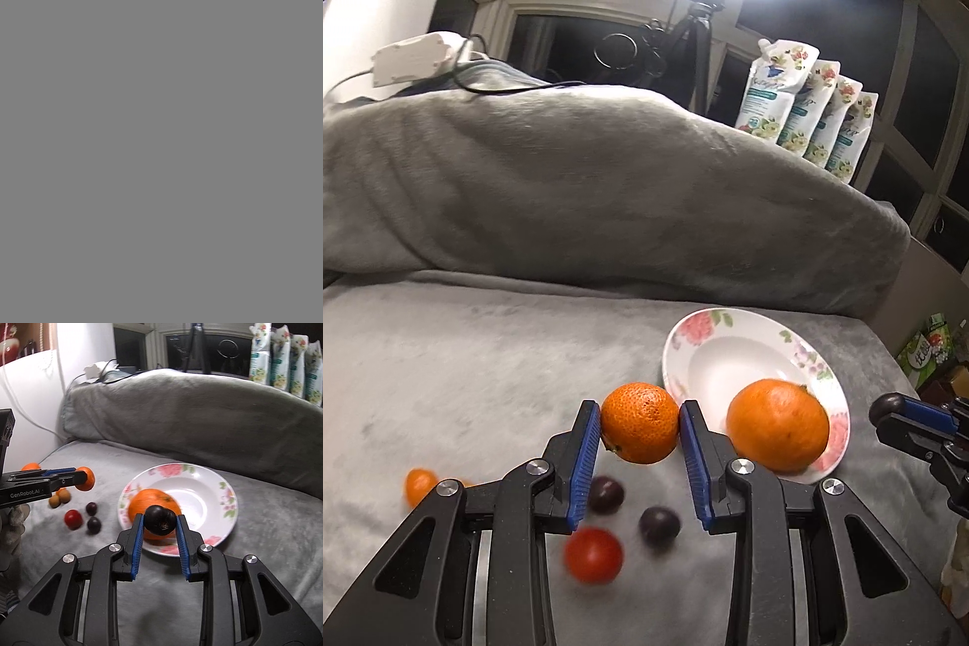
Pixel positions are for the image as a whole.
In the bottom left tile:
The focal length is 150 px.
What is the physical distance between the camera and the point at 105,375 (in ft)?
1.05

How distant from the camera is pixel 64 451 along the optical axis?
17.36 inches

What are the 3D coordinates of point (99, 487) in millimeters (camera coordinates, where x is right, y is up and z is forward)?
(-129, -6, 300)

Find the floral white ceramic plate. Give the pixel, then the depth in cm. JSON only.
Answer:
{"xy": [206, 482], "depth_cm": 26.2}

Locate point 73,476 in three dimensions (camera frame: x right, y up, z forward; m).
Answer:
(-0.111, 0.009, 0.170)

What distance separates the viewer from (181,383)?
9.57 inches

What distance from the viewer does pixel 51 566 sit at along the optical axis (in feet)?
0.54

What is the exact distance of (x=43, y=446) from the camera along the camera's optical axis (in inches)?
16.29

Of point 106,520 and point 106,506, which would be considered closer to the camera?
point 106,520

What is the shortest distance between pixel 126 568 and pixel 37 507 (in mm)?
321

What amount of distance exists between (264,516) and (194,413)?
0.753 feet

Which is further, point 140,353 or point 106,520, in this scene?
point 140,353

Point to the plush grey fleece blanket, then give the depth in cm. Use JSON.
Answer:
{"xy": [269, 521], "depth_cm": 20.6}

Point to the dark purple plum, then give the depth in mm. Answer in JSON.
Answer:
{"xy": [160, 520], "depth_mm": 118}

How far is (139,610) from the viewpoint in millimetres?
131

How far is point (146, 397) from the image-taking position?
0.945 feet

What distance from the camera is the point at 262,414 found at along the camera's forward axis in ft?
0.69

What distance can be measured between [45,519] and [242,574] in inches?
12.68

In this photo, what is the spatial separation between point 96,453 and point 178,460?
0.770ft

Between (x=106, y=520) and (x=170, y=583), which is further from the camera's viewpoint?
(x=106, y=520)
